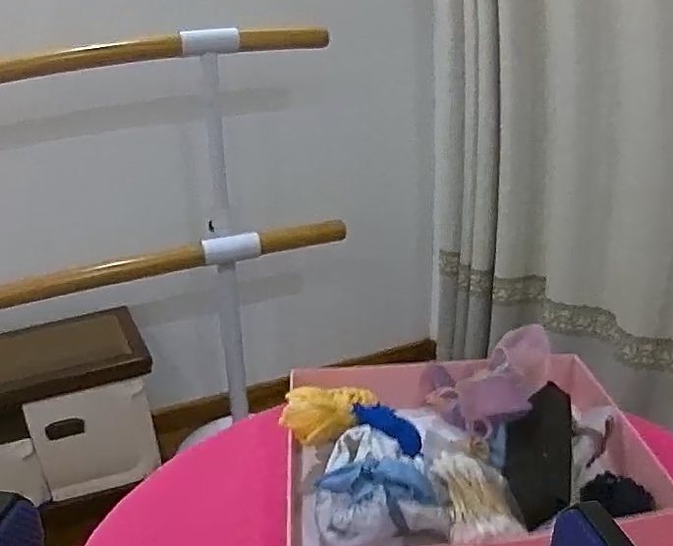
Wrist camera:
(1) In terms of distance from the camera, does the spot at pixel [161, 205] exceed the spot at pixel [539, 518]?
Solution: yes
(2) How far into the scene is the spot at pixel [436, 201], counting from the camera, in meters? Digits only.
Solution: 1.83
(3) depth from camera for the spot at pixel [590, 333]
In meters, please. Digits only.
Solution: 1.45
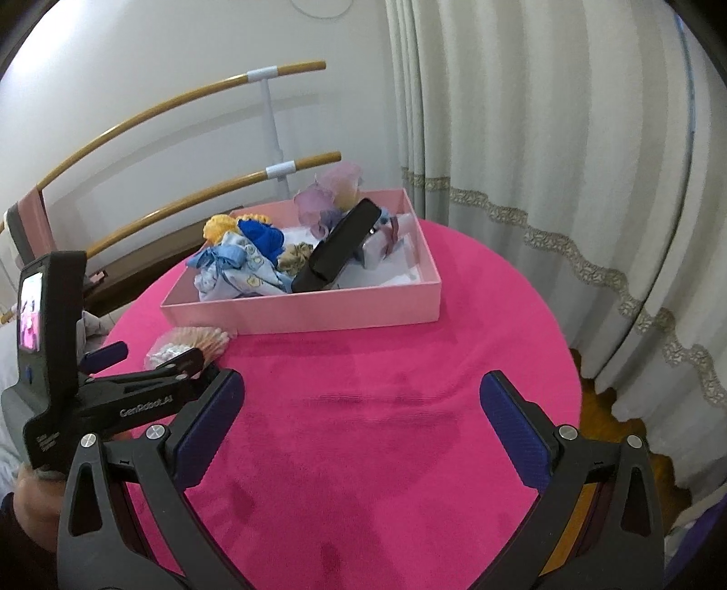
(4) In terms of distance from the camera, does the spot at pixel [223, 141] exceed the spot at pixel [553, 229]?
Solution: yes
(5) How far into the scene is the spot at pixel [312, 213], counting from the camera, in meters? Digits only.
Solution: 0.31
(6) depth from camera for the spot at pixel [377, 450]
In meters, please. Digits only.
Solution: 0.16
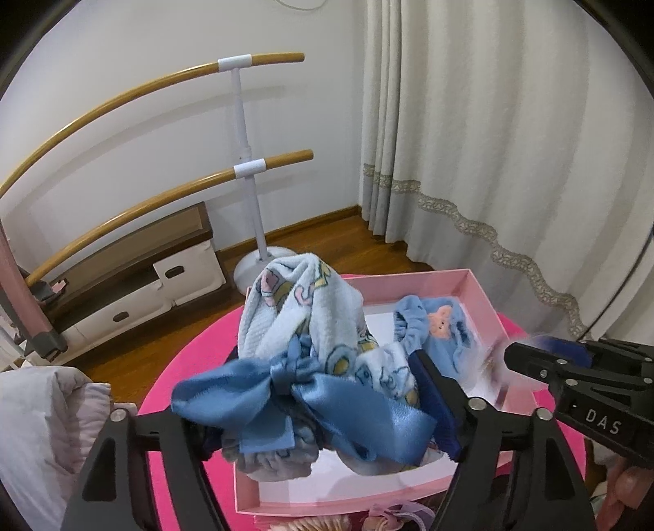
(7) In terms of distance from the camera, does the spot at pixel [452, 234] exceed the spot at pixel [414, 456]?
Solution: yes
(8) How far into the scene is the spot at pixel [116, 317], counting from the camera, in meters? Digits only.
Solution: 0.92
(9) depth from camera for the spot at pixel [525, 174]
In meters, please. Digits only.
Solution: 0.62
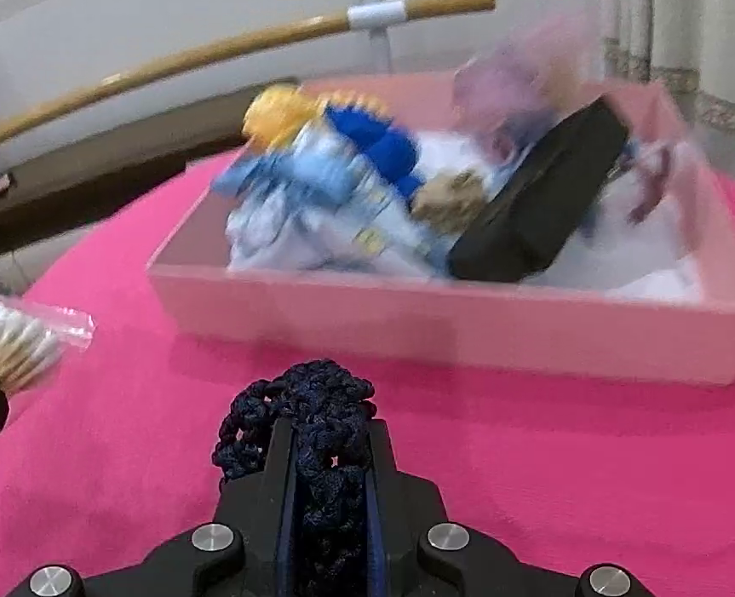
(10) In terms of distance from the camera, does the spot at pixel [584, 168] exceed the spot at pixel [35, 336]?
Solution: yes
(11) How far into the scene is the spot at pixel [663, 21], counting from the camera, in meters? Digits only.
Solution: 0.99
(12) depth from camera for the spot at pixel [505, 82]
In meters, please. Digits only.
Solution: 0.26
